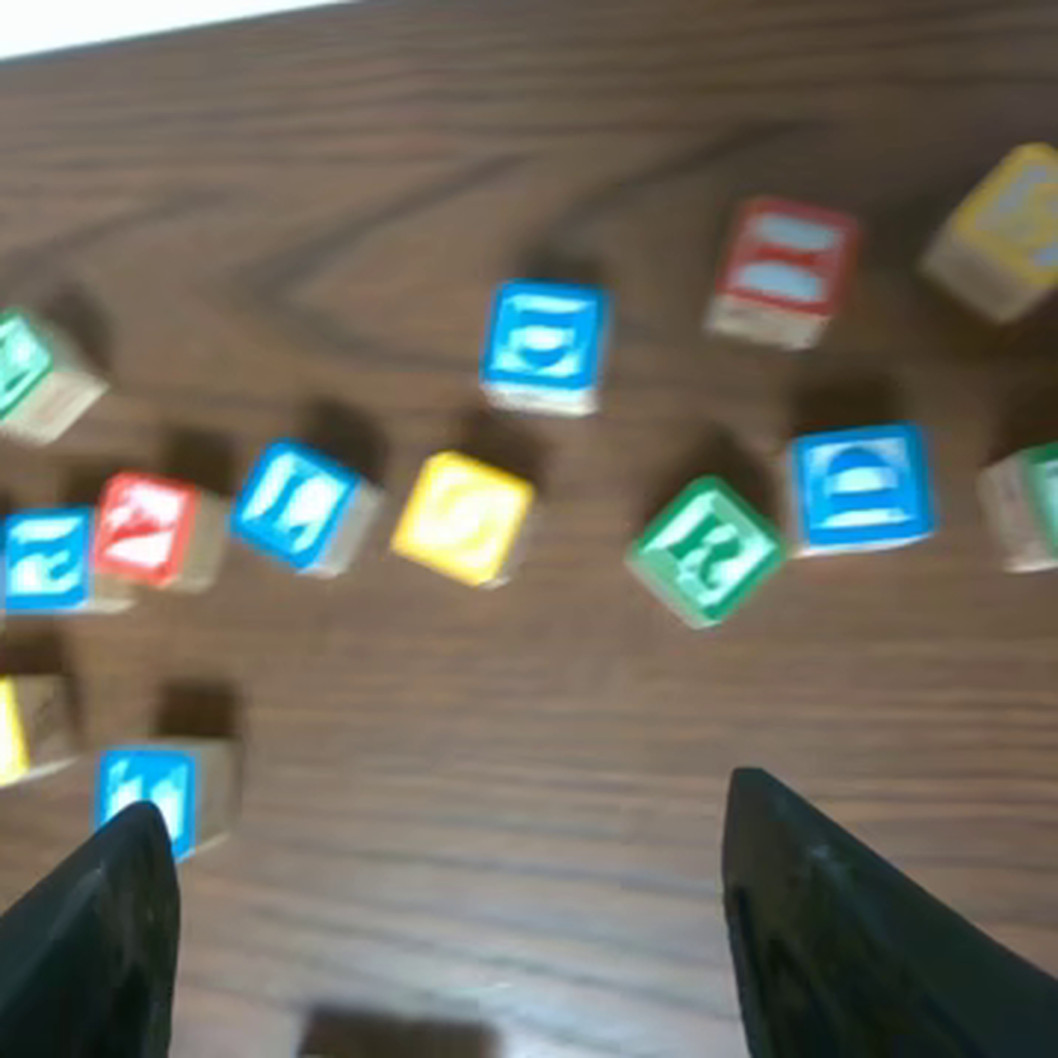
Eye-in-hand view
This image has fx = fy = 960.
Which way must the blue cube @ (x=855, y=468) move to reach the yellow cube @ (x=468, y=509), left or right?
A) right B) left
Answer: B) left
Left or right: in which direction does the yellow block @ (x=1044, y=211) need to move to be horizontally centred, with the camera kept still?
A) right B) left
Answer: B) left
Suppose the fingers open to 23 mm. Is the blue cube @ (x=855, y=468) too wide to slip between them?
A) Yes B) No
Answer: A) Yes
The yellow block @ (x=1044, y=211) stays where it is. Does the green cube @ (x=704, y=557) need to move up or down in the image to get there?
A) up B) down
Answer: A) up
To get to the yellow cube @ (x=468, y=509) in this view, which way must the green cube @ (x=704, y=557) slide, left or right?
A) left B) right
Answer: A) left
